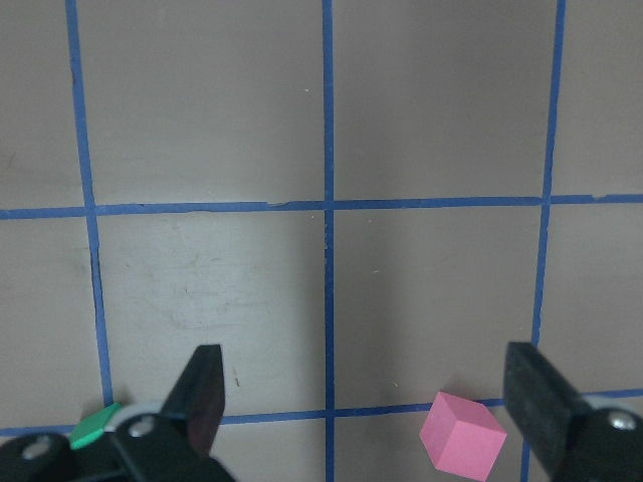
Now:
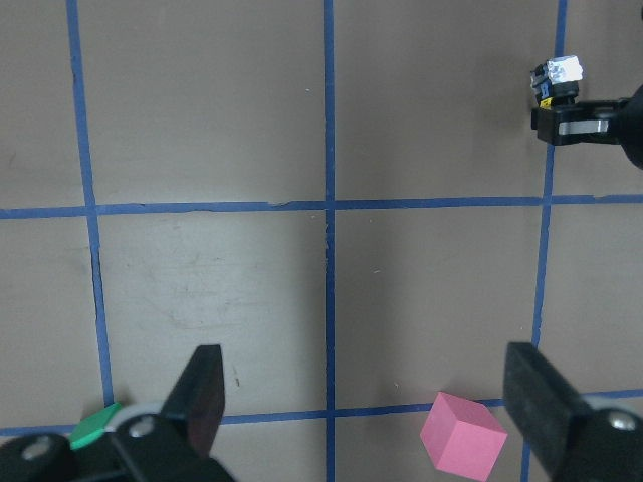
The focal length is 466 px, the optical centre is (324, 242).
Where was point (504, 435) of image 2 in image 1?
[504, 435]
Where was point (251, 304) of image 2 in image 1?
[251, 305]
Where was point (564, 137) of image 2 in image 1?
moved
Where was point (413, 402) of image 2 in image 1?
[412, 402]
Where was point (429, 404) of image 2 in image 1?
[428, 404]
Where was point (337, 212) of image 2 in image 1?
[336, 212]
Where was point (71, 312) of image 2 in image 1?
[71, 313]
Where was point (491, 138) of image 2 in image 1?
[491, 138]
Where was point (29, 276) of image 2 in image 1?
[29, 277]
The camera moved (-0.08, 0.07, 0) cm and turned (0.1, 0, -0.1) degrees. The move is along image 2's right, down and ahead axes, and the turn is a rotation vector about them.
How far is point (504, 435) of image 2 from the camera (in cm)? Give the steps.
Match in image 1: (504, 435)
Lens distortion: small
With the camera's turn undone = (504, 435) rotated by (-0.1, 0, 0.1) degrees = (504, 436)
Shift in y = 436 - 435 = 1 px, too small to triangulate
Estimated depth ≈ 48.7 cm
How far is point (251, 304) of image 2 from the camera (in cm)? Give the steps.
Match in image 1: (251, 305)
Lens distortion: small
With the camera's turn undone = (251, 305) rotated by (-0.1, 0, 0.1) degrees = (251, 306)
Shift in y = 306 - 304 = 2 px, too small to triangulate
Estimated depth ≈ 49.3 cm
